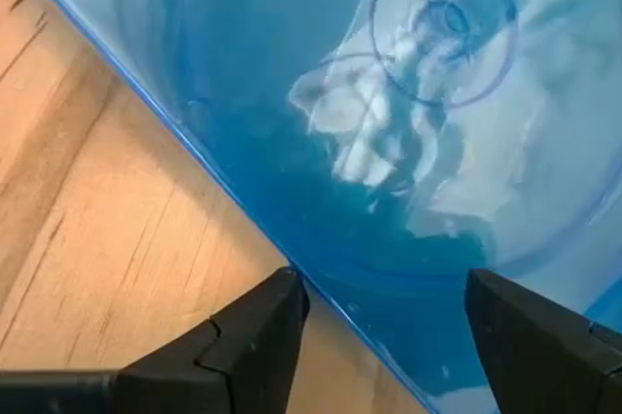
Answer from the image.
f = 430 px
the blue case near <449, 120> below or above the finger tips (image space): Above.
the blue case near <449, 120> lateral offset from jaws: Right 0.016 m.
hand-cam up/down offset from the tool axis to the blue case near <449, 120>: Up 0.038 m.
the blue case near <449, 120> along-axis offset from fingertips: 0.028 m.
